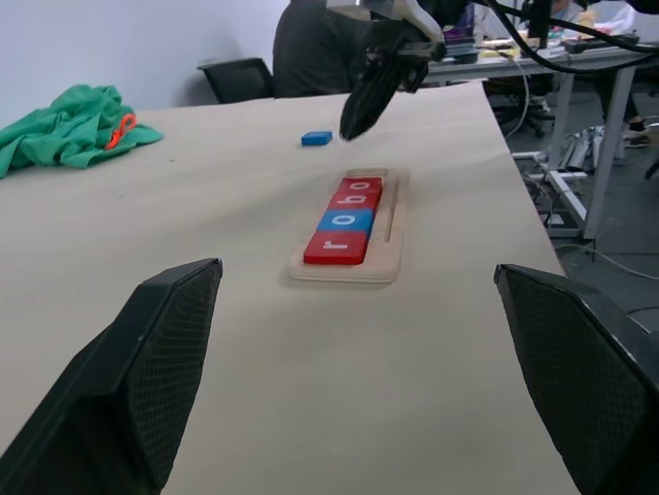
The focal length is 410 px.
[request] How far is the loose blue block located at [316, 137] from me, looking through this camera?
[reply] approx. 45.1 cm
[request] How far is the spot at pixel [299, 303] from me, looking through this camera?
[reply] approx. 20.6 cm
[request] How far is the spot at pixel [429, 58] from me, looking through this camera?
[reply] approx. 29.8 cm
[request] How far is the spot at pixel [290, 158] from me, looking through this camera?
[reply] approx. 42.5 cm
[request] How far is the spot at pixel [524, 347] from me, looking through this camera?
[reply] approx. 8.8 cm
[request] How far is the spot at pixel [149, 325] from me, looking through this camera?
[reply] approx. 6.3 cm
